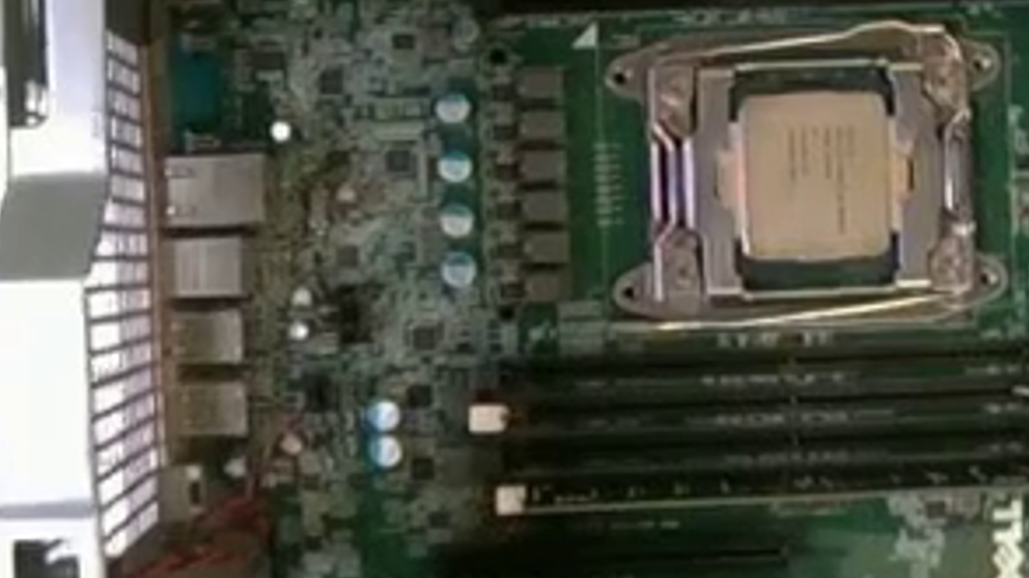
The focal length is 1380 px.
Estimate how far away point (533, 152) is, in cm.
35.1
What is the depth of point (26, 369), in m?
0.208
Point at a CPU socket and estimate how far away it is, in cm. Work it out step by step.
Location: (810, 148)
Edges: (652, 180), (970, 169)
Apparent size = sqrt((970 - 652)^2 + (180 - 169)^2) = 318 px
Real size ≈ 8.2 cm
Depth = focal length * real size / apparent size = 1380 * 8.2 / 318 = 35.6 cm
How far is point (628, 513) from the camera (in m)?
0.358
